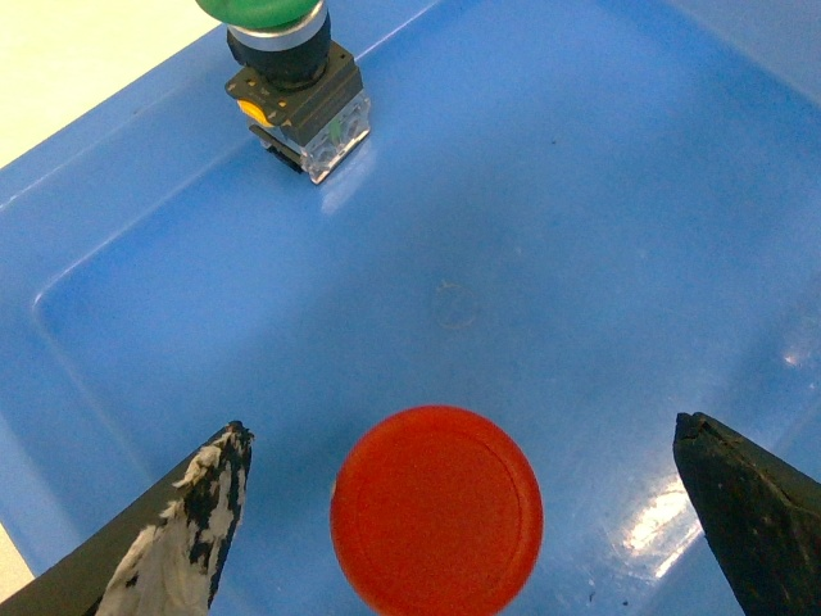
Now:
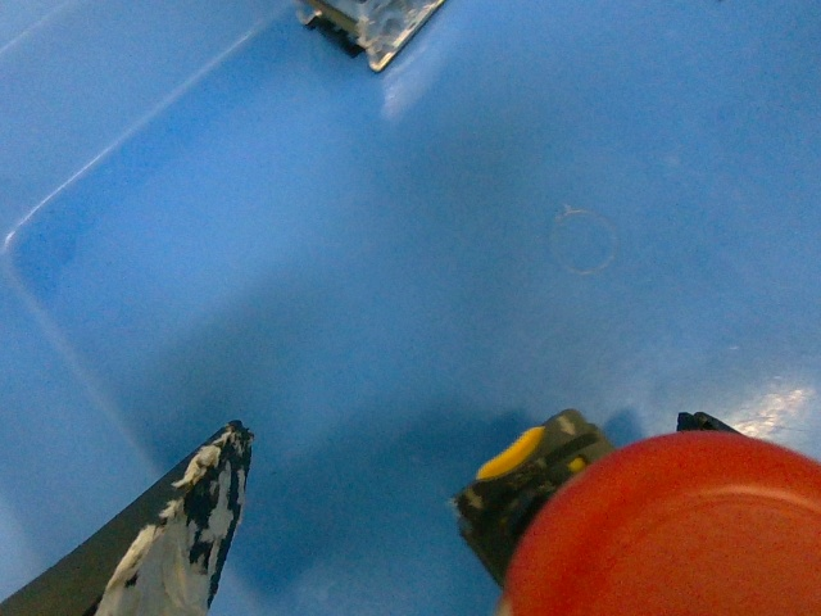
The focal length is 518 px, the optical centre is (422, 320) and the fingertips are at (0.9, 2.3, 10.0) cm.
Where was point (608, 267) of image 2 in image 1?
[470, 324]
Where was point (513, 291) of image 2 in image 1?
[404, 340]
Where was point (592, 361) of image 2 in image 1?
[457, 388]
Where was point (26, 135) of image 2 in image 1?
[57, 224]
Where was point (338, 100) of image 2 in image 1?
[286, 203]
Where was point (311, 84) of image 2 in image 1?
[267, 191]
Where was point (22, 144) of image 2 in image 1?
[54, 230]
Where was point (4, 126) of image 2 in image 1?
[44, 218]
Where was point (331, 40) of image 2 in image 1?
[283, 162]
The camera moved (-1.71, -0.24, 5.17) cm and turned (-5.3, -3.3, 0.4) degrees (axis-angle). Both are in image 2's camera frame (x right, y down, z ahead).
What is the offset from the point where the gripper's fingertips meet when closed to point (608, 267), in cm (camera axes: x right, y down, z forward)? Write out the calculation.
Match in image 1: (470, 324)
Lens distortion: small
Corrected for the turn = (470, 324) rotated by (5.3, 3.3, -0.4) degrees = (500, 275)
Parallax in x = 500 - 608 = -108 px
Pixels from centre = 500 - 422 = 78 px
Depth = (focal length · move right - pixels from centre · move ahead) / parallax = (518 · (-1.71) - 78 · 5.17) / (-108) = (-885.78 - 403.26) / (-108) = -1289.04 / (-108) = 11.9 cm
Right of the camera = (x - centre x) · depth / focal length = (608 - 422) · 11.9 / 518 = 4.3 cm
Down from the camera = (y - centre y) · depth / focal length = (267 - 320) · 11.9 / 518 = -1.2 cm
Offset = (right, down, depth) - fingertips = (4.3, -1.2, 11.9) - (0.9, 2.3, 10.0) = (3.4, -3.5, 1.9) cm
Would the fingertips close on that exact spot? no
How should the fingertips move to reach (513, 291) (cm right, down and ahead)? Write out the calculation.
Match in image 1: (404, 340)
Lens distortion: small
Corrected for the turn = (404, 340) rotated by (5.3, 3.3, -0.4) degrees = (434, 292)
Parallax in x = 434 - 513 = -79 px
Pixels from centre = 434 - 422 = 12 px
Depth = (focal length · move right - pixels from centre · move ahead) / parallax = (518 · (-1.71) - 12 · 5.17) / (-79) = (-885.78 - 62.04) / (-79) = -947.82 / (-79) = 12.0 cm
Right of the camera = (x - centre x) · depth / focal length = (513 - 422) · 12.0 / 518 = 2.1 cm
Down from the camera = (y - centre y) · depth / focal length = (291 - 320) · 12.0 / 518 = -0.7 cm
Offset = (right, down, depth) - fingertips = (2.1, -0.7, 12.0) - (0.9, 2.3, 10.0) = (1.2, -3.0, 2.0) cm
Would the fingertips close on that exact spot? no
